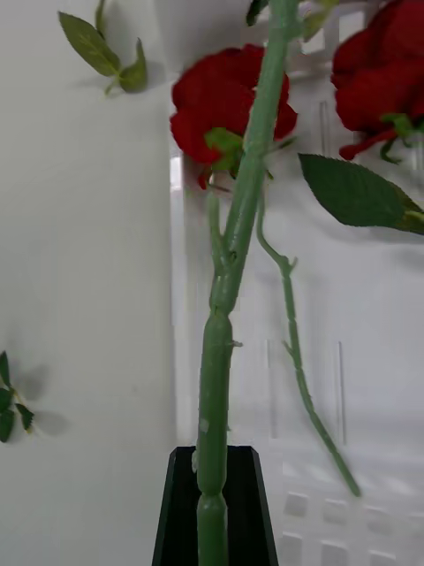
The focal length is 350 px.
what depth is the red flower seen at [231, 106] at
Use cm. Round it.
Maybe 21 centimetres.

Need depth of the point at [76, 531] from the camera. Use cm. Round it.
The depth is 34 centimetres.

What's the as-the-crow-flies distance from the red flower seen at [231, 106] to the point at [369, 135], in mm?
My estimate is 104 millimetres.

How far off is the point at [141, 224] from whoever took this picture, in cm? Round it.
The camera is 33 centimetres from the point at [141, 224].

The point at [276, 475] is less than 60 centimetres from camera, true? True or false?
true

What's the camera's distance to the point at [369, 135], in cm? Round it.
Maybe 24 centimetres.

